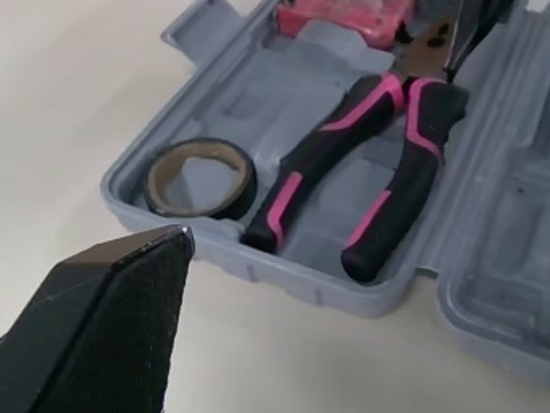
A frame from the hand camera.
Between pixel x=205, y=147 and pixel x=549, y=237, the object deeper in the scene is pixel x=205, y=147.
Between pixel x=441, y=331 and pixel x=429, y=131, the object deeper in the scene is pixel x=429, y=131.
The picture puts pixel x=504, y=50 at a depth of 11.0 inches.
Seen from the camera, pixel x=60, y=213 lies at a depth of 10.0 inches.
